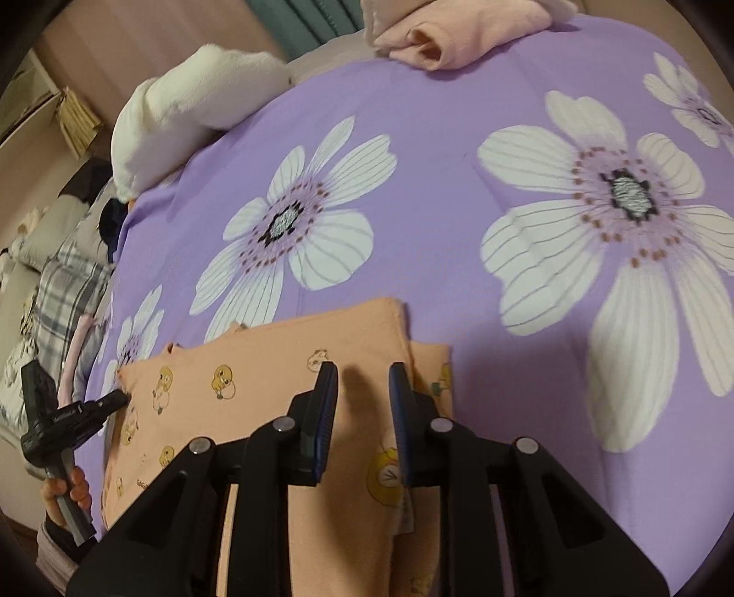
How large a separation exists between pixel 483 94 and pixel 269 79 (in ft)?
1.02

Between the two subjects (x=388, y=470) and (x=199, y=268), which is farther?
(x=199, y=268)

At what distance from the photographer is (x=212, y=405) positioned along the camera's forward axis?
0.17 m

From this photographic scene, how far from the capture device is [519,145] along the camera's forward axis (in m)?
0.16

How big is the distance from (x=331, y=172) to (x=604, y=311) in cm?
24.9

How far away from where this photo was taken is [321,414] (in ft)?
0.28

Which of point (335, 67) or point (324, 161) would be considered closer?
point (324, 161)

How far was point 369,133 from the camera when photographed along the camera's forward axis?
0.809 ft

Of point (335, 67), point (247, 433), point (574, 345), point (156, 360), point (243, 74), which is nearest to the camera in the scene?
point (574, 345)

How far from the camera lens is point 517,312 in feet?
0.39

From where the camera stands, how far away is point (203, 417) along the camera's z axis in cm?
16.4

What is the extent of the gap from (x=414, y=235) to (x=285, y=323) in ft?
0.32

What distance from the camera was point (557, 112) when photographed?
15.6 cm

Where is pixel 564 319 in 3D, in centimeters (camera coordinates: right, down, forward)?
(9.0, 0.9, 10.6)

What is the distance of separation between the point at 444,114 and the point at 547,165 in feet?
0.37

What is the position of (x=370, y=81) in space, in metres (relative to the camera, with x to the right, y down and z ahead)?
(0.004, -0.271, 0.271)

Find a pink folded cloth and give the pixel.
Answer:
[458, 36]

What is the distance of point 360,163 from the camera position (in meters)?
0.24
